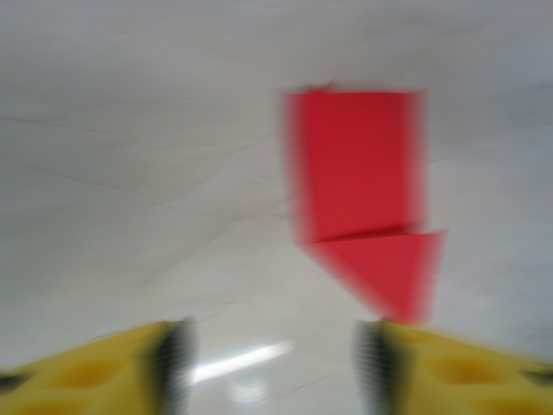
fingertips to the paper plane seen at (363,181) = 173 mm.
